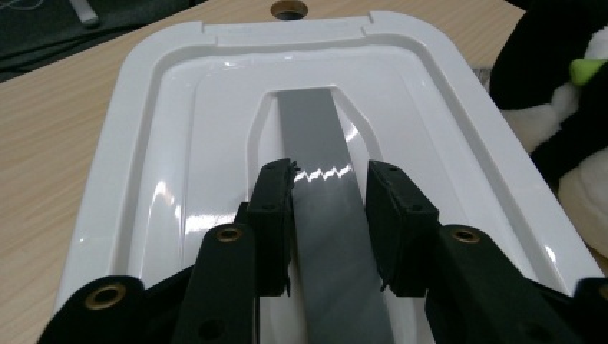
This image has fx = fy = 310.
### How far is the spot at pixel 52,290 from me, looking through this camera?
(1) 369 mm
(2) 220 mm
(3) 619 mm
2

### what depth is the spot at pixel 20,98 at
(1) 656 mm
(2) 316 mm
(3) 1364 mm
2

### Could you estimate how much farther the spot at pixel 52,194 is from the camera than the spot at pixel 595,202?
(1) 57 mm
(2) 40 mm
1

